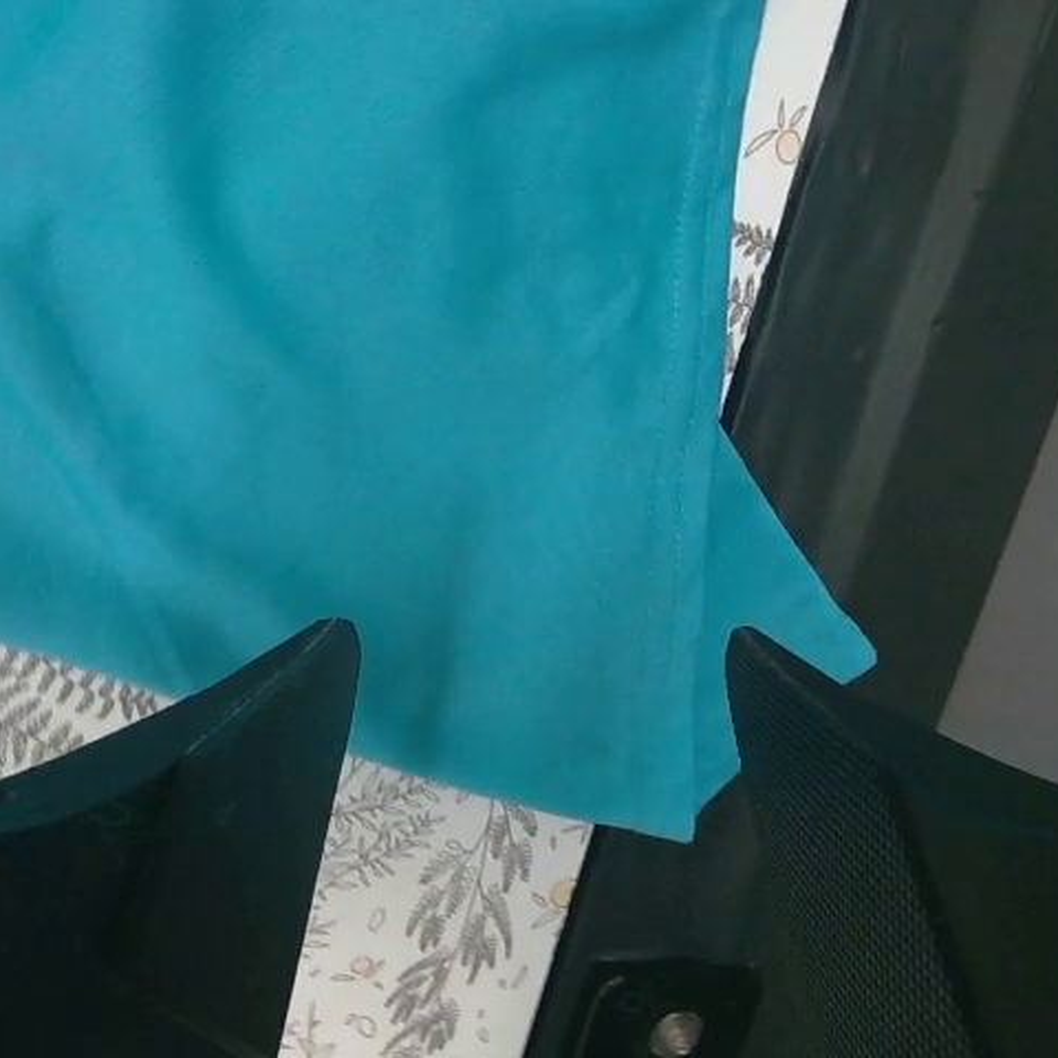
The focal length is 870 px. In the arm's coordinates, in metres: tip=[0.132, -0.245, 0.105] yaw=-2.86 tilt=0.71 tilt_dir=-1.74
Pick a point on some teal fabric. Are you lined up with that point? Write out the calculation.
Teal fabric: pixel (278, 314)
Going straight down, the gripper lands at: (424, 527)
Gap right in the picture ≈ -0.033 m
Gap up in the picture ≈ 0.055 m
Picture right, in the arm's axes = (cos(yaw), sin(yaw)) = (cos(-2.86), sin(-2.86)) = (-0.961, -0.278)
Picture up, in the arm's axes = (-sin(yaw), cos(yaw)) = (0.278, -0.961)
Move = gap right × picture right + gap up × picture up = -0.033 × (-0.961, -0.278) + 0.055 × (0.278, -0.961) = (0.047, -0.044) m
Goal = tip + move = (0.132, -0.245) + (0.047, -0.044) = (0.179, -0.289) m
Length of the move = √(0.047² + (-0.044)²) = 0.064 m
Lined up (within 0.02 m)? 0.064 ≥ 0.02, so no
